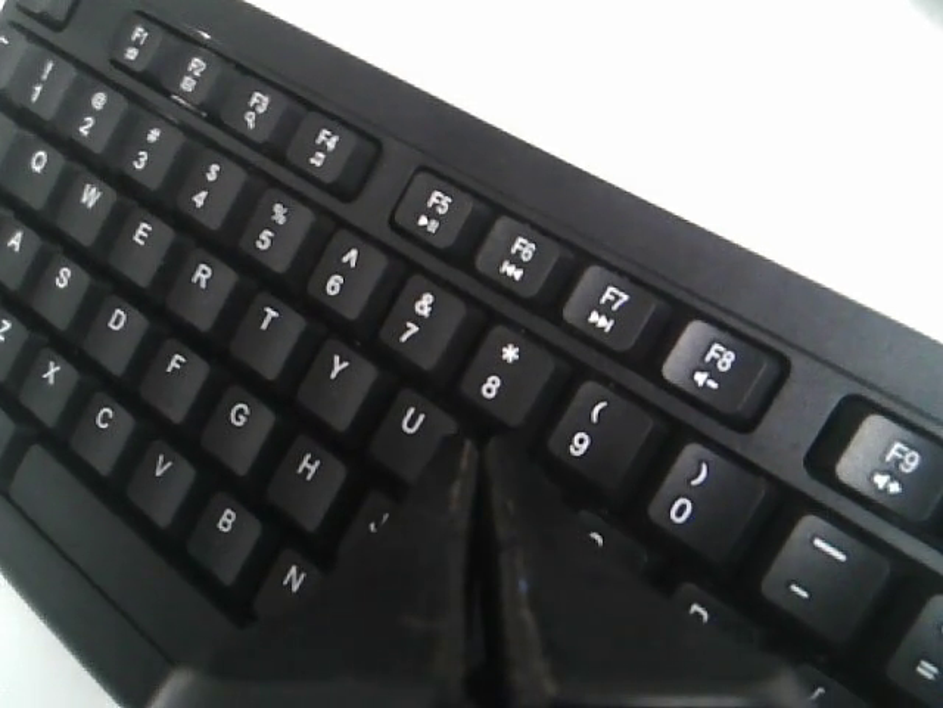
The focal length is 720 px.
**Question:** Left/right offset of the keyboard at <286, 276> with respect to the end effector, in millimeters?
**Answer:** Around 38 millimeters left.

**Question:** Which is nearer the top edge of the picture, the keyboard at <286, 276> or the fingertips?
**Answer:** The keyboard at <286, 276> is nearer the top of the picture than the fingertips.

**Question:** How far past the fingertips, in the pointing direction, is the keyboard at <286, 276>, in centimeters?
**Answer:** 4.1 centimeters ahead.

